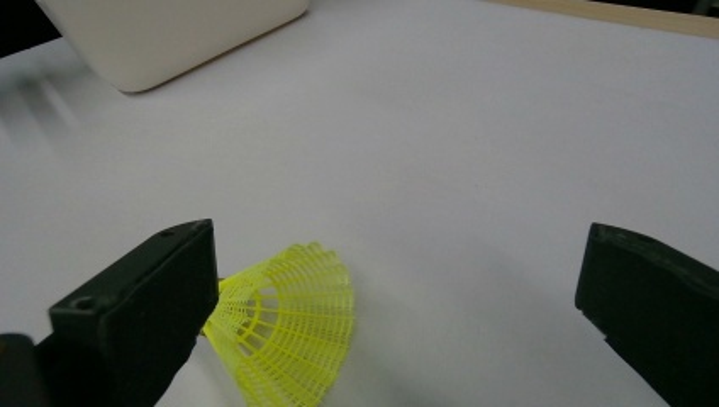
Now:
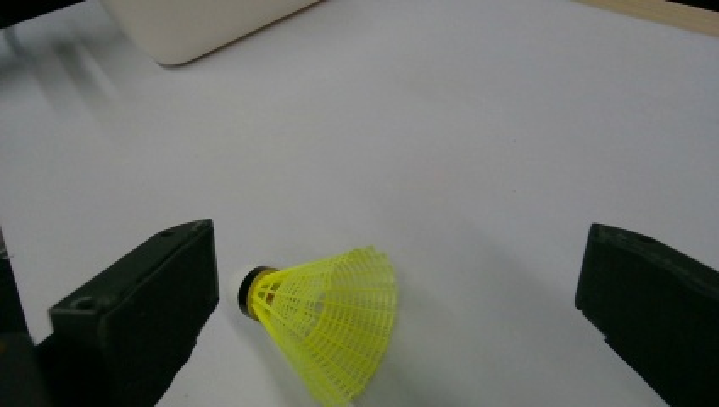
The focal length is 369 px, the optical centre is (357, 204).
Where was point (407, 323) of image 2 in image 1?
[368, 327]
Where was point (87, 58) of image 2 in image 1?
[50, 92]
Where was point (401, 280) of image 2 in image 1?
[360, 284]
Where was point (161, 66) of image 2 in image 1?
[124, 94]
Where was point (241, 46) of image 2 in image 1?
[205, 70]
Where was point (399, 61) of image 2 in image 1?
[360, 73]
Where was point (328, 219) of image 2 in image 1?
[286, 228]
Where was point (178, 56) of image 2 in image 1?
[141, 83]
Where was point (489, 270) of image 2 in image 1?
[452, 266]
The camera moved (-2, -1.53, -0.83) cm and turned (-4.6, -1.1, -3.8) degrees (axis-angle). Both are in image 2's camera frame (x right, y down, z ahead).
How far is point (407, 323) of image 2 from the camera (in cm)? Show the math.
Match in image 1: (368, 327)
Lens distortion: small
Without the rotation = (368, 327) rotated by (4.6, 1.1, 3.8) degrees = (368, 296)
Parallax in x = 368 - 407 = -39 px
Pixels from centre = 368 - 357 = 11 px
Depth = (focal length * move right - pixels from centre * move ahead) / parallax = (369 * (-2) - 11 * (-0.83)) / (-39) = (-738 - (-9.13)) / (-39) = -728.87 / (-39) = 18.7 cm
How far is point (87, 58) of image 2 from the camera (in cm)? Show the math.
Match in image 1: (50, 92)
Lens distortion: small
Without the rotation = (50, 92) rotated by (4.6, 1.1, 3.8) degrees = (62, 40)
Parallax in x = 62 - 87 = -25 px
Pixels from centre = 62 - 357 = -295 px
Depth = (focal length * move right - pixels from centre * move ahead) / parallax = (369 * (-2) - (-295) * (-0.83)) / (-25) = (-738 - 244.85) / (-25) = -982.85 / (-25) = 39.3 cm
